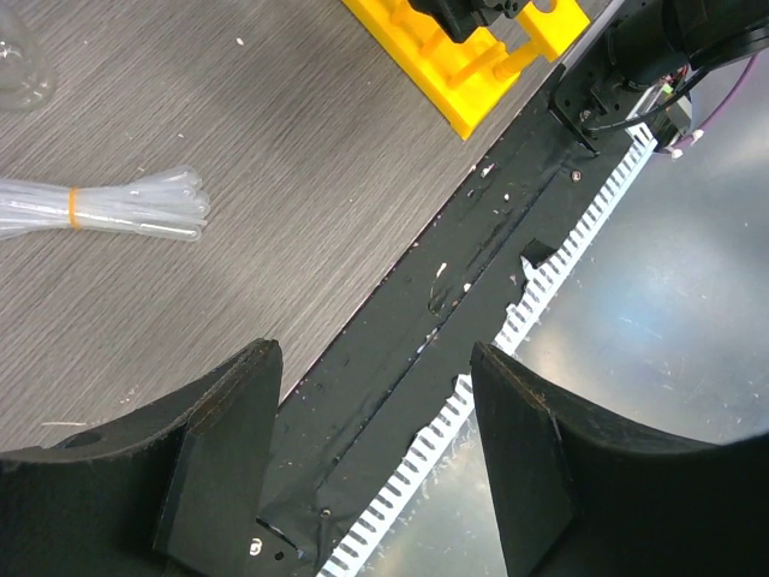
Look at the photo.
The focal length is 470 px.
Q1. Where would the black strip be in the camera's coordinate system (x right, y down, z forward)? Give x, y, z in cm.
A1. [-2.7, 10.0, 35.4]

